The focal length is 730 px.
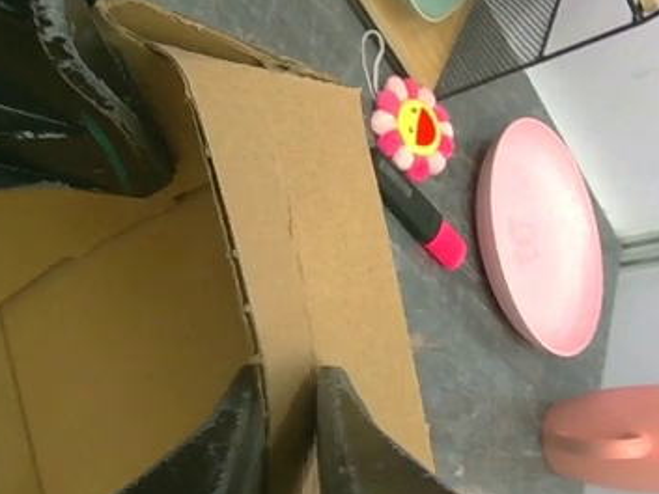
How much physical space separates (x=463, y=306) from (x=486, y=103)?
0.188m

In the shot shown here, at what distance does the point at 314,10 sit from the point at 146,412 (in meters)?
0.317

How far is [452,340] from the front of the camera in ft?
1.695

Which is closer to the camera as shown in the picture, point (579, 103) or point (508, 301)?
point (508, 301)

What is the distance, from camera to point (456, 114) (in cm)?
58.0

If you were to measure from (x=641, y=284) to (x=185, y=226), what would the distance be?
2.364 ft

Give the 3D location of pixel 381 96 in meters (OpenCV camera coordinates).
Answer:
(0.034, -0.100, 0.491)

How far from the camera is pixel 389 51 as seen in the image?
0.513 meters

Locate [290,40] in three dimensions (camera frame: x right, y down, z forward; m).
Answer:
(-0.024, -0.123, 0.440)

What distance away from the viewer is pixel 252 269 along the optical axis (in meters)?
0.124

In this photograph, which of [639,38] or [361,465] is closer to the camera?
[361,465]

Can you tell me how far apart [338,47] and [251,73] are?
35.5 centimetres

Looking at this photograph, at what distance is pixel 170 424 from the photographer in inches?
8.63

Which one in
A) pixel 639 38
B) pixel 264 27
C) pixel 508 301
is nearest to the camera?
pixel 264 27

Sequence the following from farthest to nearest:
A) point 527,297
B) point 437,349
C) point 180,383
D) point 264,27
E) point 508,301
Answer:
point 527,297 > point 508,301 > point 437,349 > point 264,27 > point 180,383

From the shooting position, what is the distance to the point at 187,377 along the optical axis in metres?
0.214

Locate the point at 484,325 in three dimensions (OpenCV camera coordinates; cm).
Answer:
(11.6, 5.9, 55.4)

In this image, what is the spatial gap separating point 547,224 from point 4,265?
0.519 m

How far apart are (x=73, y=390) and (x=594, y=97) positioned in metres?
0.633

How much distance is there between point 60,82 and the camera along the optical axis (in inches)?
4.61

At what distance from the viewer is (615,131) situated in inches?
29.67

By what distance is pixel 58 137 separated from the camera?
0.138 meters
